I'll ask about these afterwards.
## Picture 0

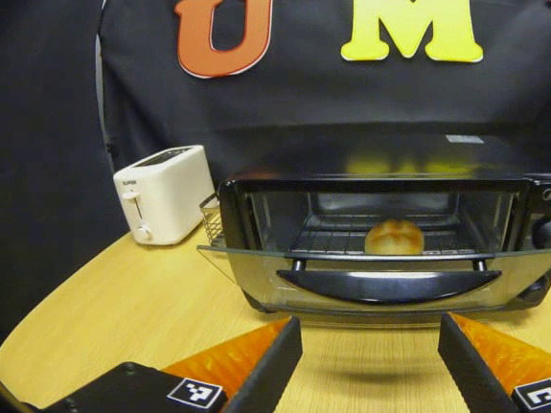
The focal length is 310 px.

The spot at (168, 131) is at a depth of 0.748 m.
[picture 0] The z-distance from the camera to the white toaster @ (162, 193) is 0.485 m.
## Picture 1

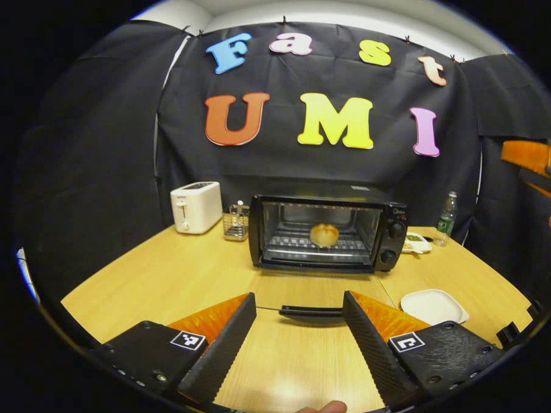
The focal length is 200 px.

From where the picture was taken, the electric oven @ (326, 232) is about 0.421 m away.
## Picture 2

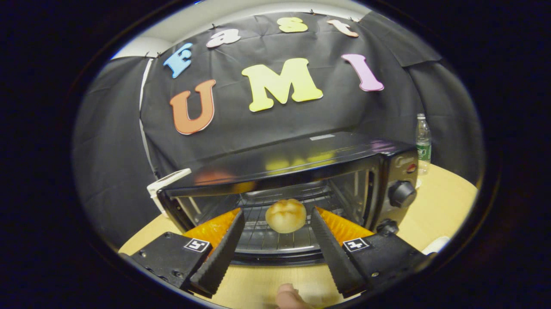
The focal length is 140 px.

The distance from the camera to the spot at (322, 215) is 0.129 m.
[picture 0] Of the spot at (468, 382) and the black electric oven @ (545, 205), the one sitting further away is the black electric oven @ (545, 205).
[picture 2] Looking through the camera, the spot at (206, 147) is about 0.622 m away.
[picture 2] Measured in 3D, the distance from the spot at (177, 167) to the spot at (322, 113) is 0.835 m.
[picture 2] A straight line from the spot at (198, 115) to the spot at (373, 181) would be 0.749 m long.
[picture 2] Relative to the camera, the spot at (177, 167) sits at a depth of 0.651 m.
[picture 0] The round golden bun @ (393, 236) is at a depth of 0.300 m.
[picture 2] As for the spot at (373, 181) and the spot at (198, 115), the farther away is the spot at (198, 115).
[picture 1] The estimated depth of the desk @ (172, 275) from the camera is 0.360 m.
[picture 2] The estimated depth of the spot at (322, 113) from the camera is 0.569 m.
